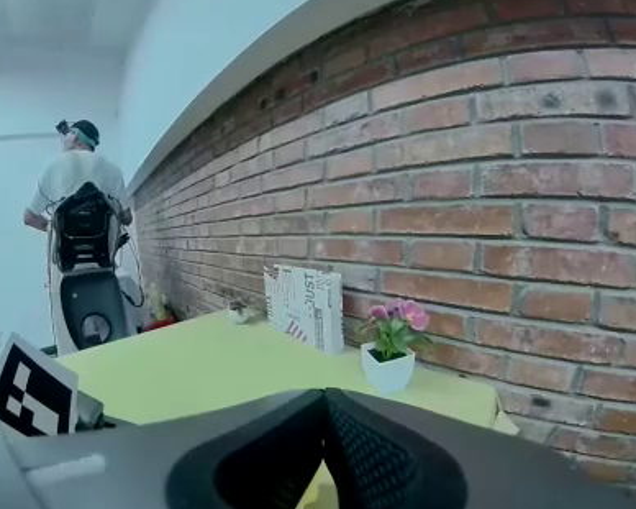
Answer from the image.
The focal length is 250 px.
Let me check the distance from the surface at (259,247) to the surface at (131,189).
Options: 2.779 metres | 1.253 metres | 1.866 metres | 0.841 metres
1.866 metres
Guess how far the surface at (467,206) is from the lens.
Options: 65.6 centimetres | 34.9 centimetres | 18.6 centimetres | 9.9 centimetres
34.9 centimetres
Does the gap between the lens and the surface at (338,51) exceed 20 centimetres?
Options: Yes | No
Yes
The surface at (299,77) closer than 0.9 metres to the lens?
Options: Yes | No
Yes
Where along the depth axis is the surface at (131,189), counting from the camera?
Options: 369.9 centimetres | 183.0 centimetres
183.0 centimetres
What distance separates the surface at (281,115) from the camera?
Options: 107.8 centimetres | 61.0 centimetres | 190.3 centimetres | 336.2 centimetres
61.0 centimetres
